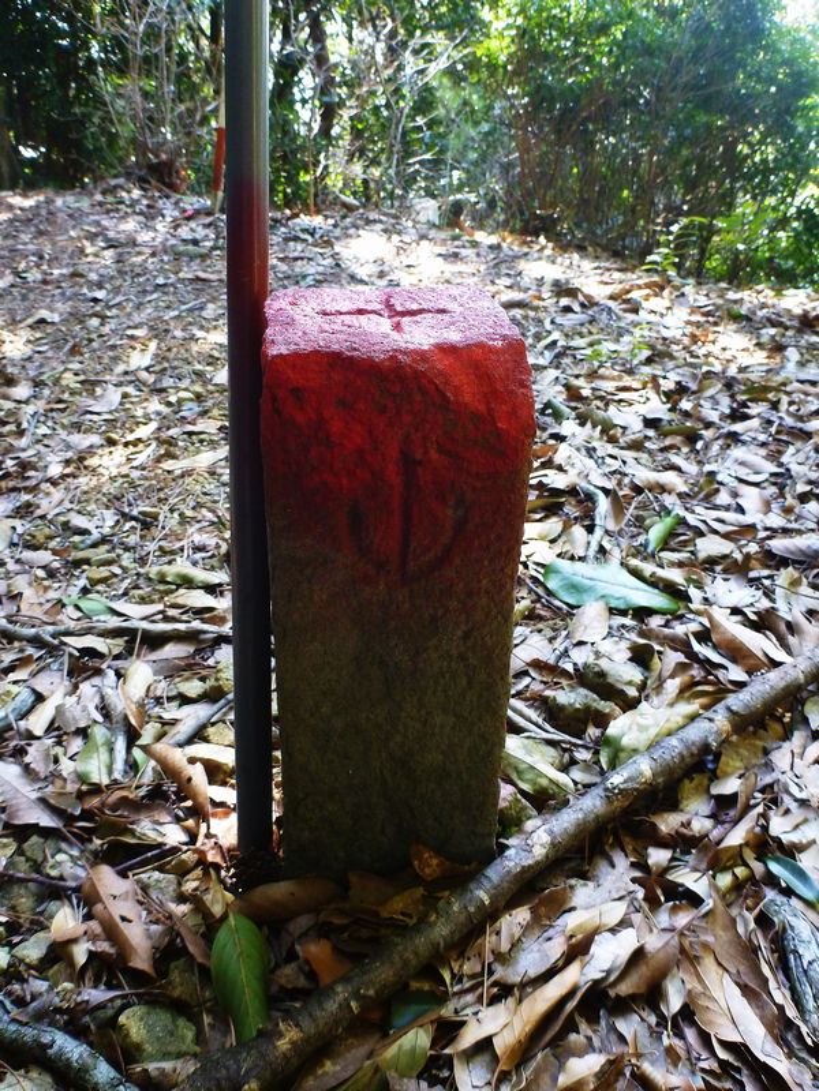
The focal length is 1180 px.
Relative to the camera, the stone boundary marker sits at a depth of 55 cm.
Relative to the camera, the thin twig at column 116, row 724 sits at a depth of 75 cm.
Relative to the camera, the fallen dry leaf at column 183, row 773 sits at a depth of 69 cm.
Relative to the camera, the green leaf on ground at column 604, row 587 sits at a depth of 86 cm.
